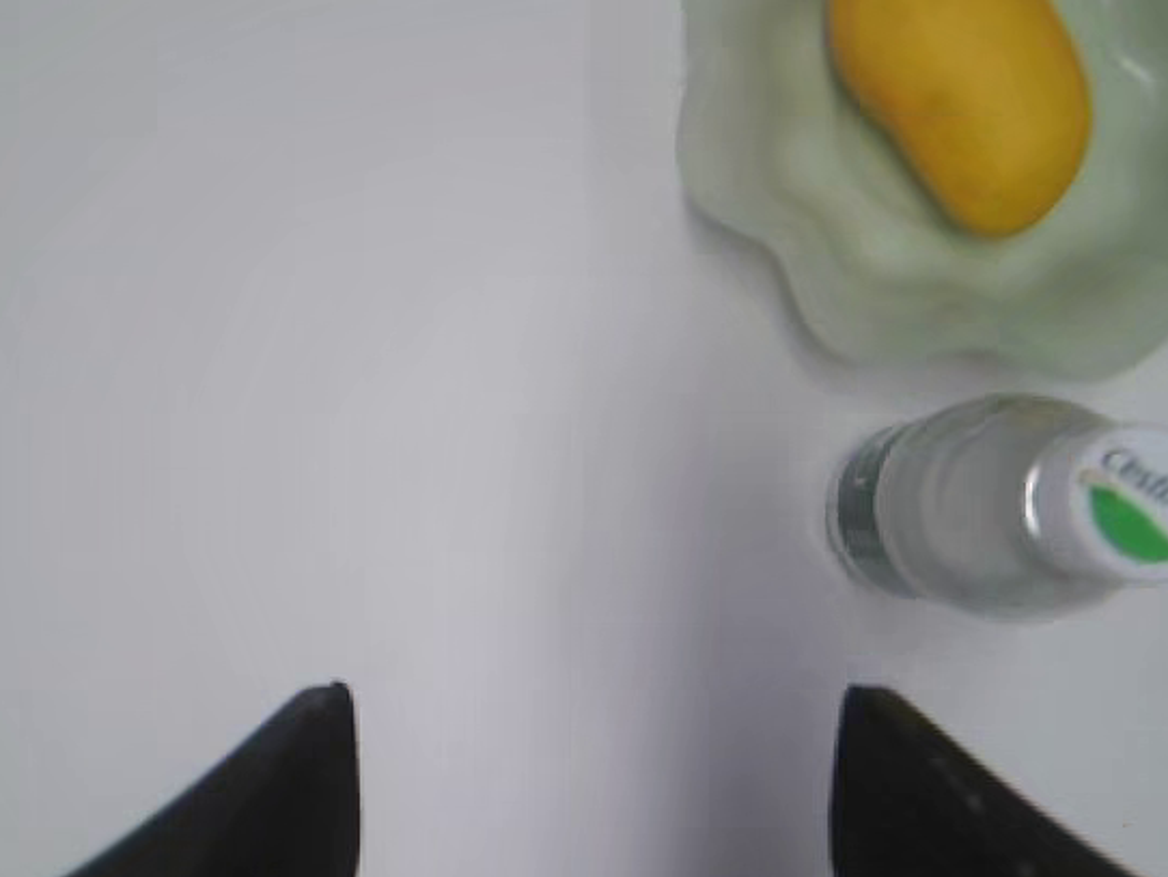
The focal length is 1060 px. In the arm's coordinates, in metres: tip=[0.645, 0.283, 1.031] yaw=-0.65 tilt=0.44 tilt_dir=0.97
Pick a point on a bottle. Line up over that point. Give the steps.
Bottle: pixel (1003, 505)
Spot straight below the gripper: (594, 620)
Error right in the picture: about 0.086 m
Error up in the picture: about 0.034 m
Picture right, in the arm's axes = (cos(yaw), sin(yaw)) = (cos(-0.65), sin(-0.65)) = (0.796, -0.605)
Picture up, in the arm's axes = (-sin(yaw), cos(yaw)) = (0.605, 0.796)
Move = error right * picture right + error up * picture up = 0.086 * (0.796, -0.605) + 0.034 * (0.605, 0.796) = (0.089, -0.025) m
Goal = tip + move = (0.645, 0.283) + (0.089, -0.025) = (0.734, 0.258) m
Distance to move = sqrt(0.089^2 + (-0.025)^2) = 0.092 m
Lined up before the move (within 0.02 m)? 0.092 >= 0.02, so no
